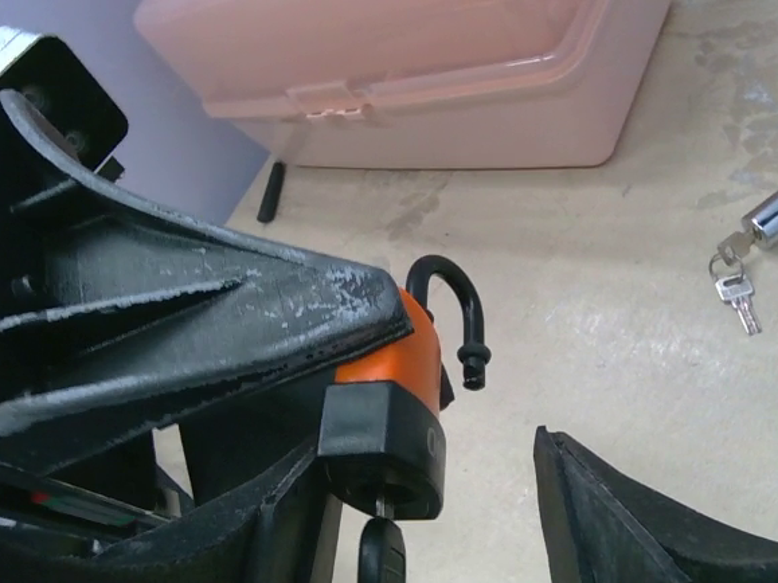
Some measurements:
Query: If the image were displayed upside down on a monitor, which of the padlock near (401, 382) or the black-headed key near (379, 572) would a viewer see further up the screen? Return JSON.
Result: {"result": "the black-headed key"}
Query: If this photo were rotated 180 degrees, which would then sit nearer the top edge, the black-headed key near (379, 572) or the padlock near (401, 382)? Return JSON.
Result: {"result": "the black-headed key"}
